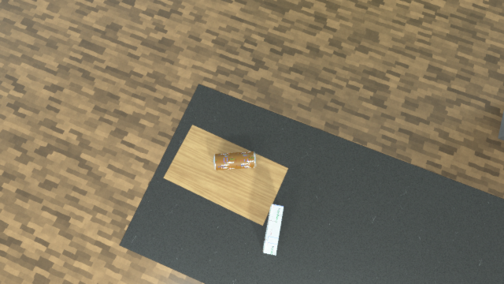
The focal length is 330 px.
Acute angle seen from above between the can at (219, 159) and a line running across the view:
4 degrees
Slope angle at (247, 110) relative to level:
0 degrees
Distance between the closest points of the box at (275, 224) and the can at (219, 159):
13.2 centimetres
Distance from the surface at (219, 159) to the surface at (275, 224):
26.5 centimetres
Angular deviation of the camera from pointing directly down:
16 degrees
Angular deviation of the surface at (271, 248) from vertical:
90 degrees
